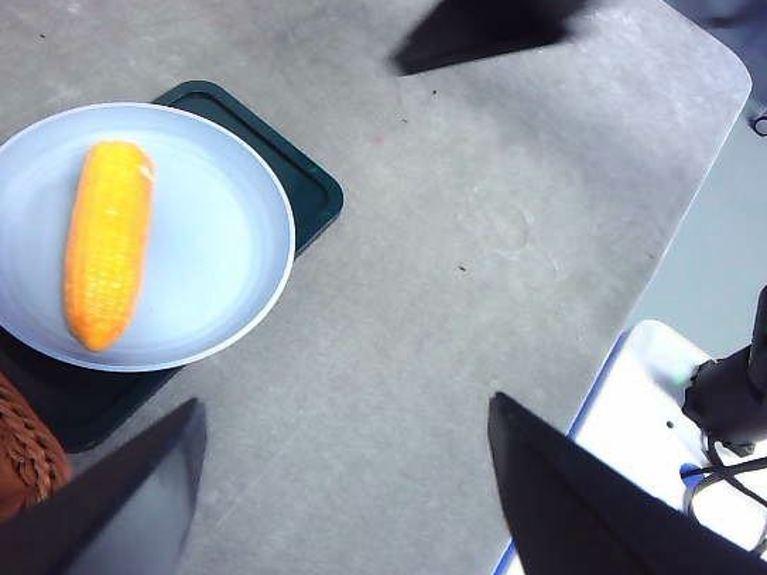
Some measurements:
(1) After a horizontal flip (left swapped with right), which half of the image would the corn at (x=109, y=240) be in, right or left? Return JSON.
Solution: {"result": "right"}
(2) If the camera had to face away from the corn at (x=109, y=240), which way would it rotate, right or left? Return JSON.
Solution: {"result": "right"}
